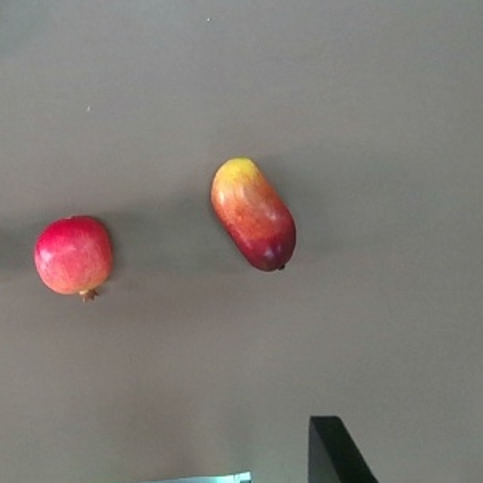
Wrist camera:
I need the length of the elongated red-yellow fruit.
Roughly 11.5 cm
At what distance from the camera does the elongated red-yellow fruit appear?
Roughly 60.2 cm
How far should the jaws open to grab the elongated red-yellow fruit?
Roughly 6.2 cm
